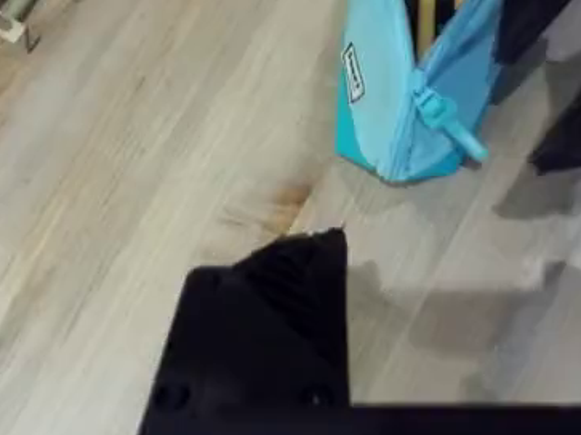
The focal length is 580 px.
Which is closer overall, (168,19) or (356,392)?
(356,392)

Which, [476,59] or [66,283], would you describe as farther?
[66,283]

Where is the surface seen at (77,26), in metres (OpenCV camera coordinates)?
(-0.152, -0.138, 0.435)

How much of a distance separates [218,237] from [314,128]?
0.094m

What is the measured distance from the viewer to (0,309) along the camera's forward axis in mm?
403

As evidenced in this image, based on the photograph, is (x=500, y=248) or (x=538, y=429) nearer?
(x=538, y=429)

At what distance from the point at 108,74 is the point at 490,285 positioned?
0.970ft

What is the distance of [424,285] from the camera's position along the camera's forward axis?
13.55 inches

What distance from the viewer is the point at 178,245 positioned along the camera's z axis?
38.4 cm

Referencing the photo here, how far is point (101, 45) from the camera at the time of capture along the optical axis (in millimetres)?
428

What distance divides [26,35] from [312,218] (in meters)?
0.247

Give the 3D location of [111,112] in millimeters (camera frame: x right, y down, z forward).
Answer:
(-122, -73, 415)

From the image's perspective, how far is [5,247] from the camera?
412 mm

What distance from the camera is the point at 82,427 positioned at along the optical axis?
0.375 metres

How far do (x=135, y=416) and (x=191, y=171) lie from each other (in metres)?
0.155

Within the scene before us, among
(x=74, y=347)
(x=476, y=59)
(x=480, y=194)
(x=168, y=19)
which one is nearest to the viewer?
(x=476, y=59)

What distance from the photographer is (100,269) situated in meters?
0.393

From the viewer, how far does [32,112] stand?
0.428 meters

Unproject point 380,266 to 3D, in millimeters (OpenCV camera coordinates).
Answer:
(55, 30, 352)

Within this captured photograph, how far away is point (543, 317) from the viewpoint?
0.325 meters

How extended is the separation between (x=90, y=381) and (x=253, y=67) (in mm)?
227

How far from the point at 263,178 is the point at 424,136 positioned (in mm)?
119

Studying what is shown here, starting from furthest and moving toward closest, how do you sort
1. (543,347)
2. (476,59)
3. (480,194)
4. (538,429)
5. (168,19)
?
(168,19)
(480,194)
(543,347)
(476,59)
(538,429)
